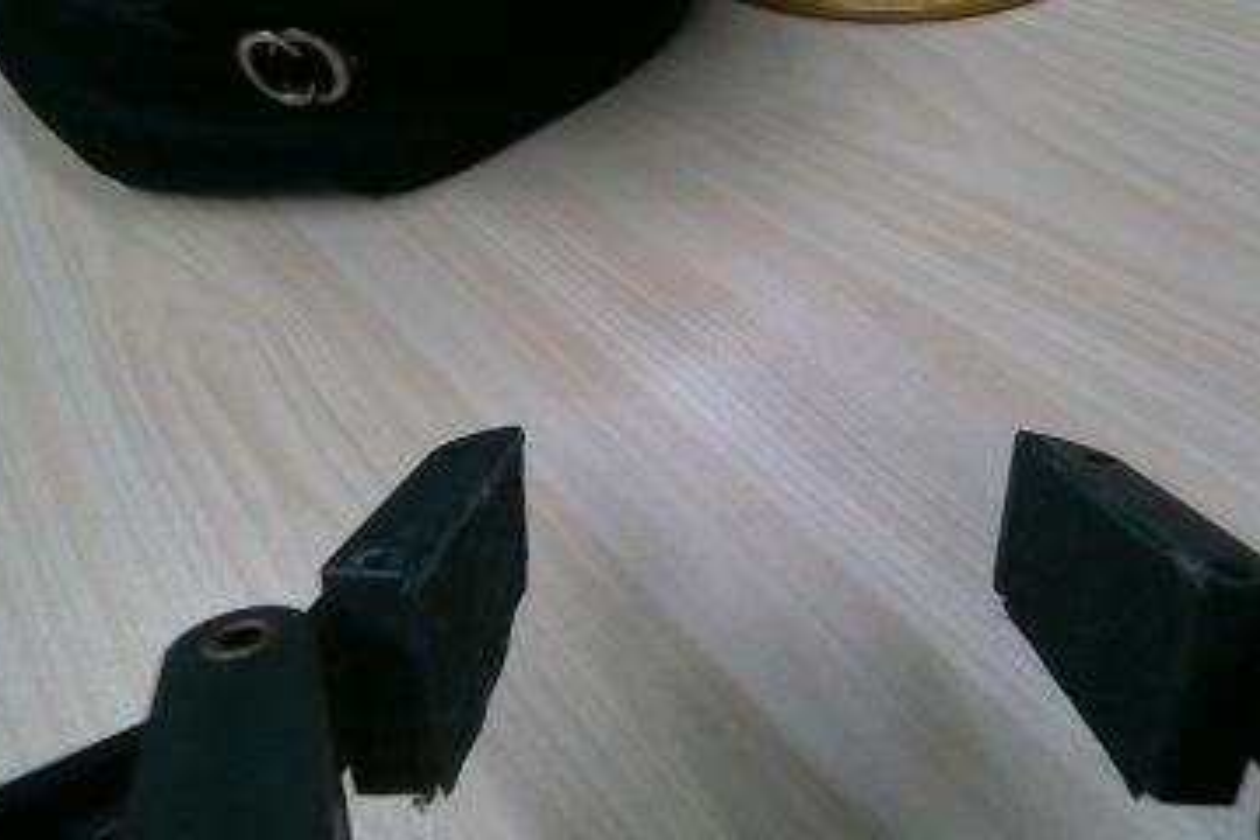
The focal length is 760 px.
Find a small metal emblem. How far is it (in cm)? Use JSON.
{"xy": [288, 43], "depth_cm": 17.0}
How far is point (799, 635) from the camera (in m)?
0.127
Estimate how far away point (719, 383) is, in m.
0.157
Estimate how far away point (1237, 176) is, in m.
0.173
